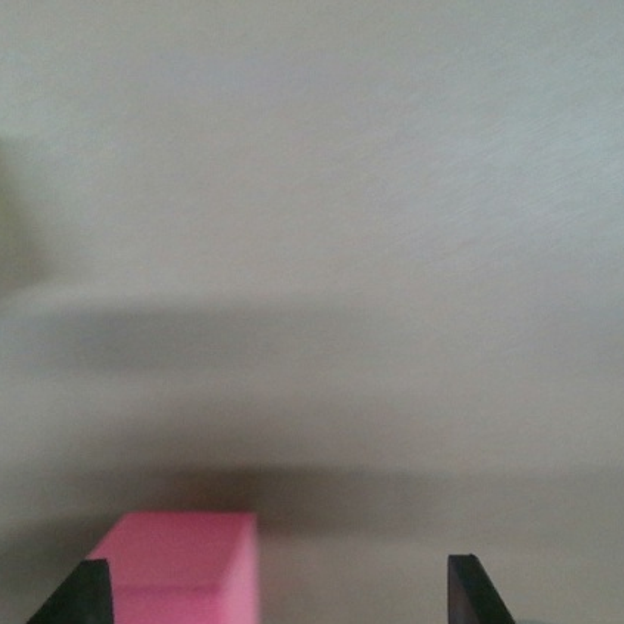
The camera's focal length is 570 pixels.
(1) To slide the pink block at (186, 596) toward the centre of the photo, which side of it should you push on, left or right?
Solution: left
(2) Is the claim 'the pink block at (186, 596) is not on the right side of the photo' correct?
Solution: yes
